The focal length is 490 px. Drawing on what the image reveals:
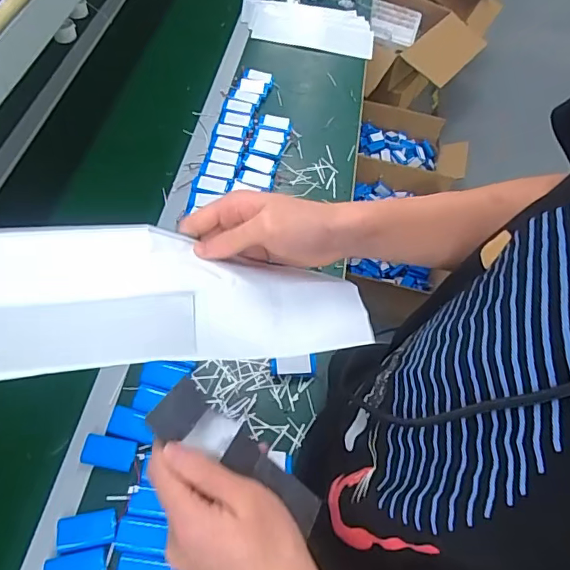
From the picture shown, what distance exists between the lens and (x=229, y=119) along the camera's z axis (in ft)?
3.123

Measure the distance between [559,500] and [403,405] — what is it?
13.4 centimetres

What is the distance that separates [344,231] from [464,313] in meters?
0.106

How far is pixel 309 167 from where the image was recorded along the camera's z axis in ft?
3.080

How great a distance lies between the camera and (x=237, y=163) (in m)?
0.899

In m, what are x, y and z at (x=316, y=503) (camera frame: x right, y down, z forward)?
(0.023, 0.162, 0.388)

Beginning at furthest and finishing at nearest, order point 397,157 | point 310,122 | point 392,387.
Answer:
1. point 397,157
2. point 310,122
3. point 392,387

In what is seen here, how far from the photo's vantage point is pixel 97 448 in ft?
2.121

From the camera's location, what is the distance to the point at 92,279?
0.335m

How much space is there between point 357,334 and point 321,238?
89 mm

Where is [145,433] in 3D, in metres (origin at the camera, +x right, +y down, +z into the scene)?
(-0.187, 0.193, 0.664)

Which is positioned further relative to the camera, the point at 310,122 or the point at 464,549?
the point at 310,122

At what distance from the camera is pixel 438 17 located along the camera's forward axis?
1955mm

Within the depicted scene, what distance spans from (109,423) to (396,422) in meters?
0.444

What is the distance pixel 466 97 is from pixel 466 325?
2432 mm

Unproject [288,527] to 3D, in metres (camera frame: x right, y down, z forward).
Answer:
(0.002, 0.154, 0.333)

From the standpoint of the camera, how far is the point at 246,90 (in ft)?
3.281

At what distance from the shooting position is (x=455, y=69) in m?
1.869

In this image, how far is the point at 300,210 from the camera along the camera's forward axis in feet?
1.207

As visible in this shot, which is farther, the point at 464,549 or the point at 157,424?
the point at 157,424

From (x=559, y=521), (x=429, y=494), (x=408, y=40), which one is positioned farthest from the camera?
(x=408, y=40)

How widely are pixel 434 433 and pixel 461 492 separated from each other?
0.043 m

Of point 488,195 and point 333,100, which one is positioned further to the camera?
point 333,100
